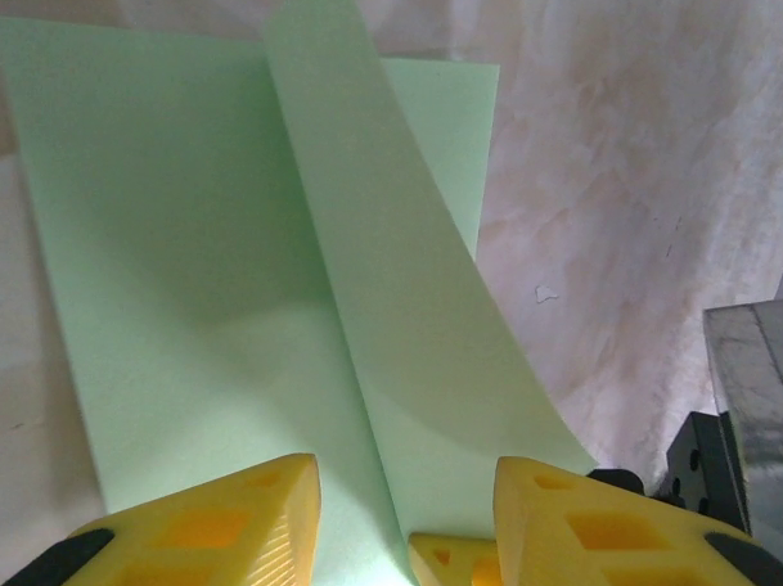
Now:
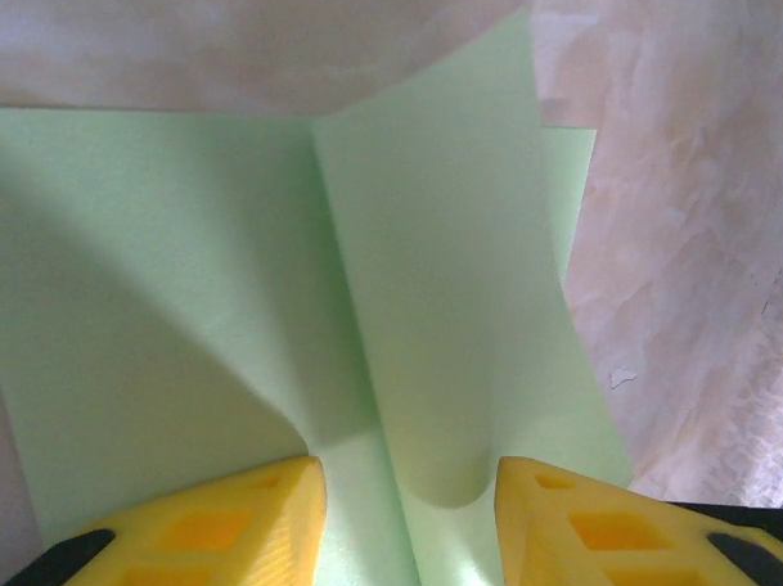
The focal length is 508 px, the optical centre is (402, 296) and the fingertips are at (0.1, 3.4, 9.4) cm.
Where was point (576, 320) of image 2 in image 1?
[504, 234]
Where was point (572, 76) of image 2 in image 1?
[492, 18]
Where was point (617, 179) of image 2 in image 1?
[533, 111]
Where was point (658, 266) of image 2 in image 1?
[573, 196]
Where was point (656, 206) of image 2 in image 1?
[567, 140]
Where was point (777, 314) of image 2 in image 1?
[680, 258]
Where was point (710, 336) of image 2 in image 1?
[622, 269]
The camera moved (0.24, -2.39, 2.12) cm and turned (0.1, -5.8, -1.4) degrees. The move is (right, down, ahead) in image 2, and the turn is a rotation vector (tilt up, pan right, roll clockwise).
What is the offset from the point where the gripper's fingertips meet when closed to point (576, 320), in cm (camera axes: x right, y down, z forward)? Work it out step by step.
In image 1: (504, 234)
Lens distortion: small
With the camera's turn undone = (504, 234) rotated by (-0.1, 5.8, 1.4) degrees = (560, 237)
Parallax in y = 237 - 320 = -83 px
Pixels from centre = 237 - 296 = -59 px
Depth = (focal length * move down - pixels from centre * move ahead) / parallax = (508 * (-2.39) - (-59) * 2.12) / (-83) = (-1214.12 - (-125.08)) / (-83) = -1089.04 / (-83) = 13.1 cm
Right of the camera = (x - centre x) * depth / focal length = (576 - 402) * 13.1 / 508 = 4.5 cm
Down from the camera = (y - centre y) * depth / focal length = (320 - 296) * 13.1 / 508 = 0.6 cm
Offset = (right, down, depth) - fingertips = (4.5, 0.6, 13.1) - (0.1, 3.4, 9.4) = (4.4, -2.8, 3.7) cm
Is that point where the fingertips would close? no
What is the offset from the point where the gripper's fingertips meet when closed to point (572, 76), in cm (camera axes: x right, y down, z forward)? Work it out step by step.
In image 1: (492, 18)
Lens distortion: small
With the camera's turn undone = (492, 18) rotated by (-0.1, 5.8, 1.4) degrees = (553, 15)
Parallax in y = 15 - 76 = -61 px
Pixels from centre = 15 - 296 = -281 px
Depth = (focal length * move down - pixels from centre * move ahead) / parallax = (508 * (-2.39) - (-281) * 2.12) / (-61) = (-1214.12 - (-595.72)) / (-61) = -618.4 / (-61) = 10.1 cm
Right of the camera = (x - centre x) * depth / focal length = (572 - 402) * 10.1 / 508 = 3.4 cm
Down from the camera = (y - centre y) * depth / focal length = (76 - 296) * 10.1 / 508 = -4.4 cm
Offset = (right, down, depth) - fingertips = (3.4, -4.4, 10.1) - (0.1, 3.4, 9.4) = (3.3, -7.8, 0.7) cm
Is that point where the fingertips would close? no
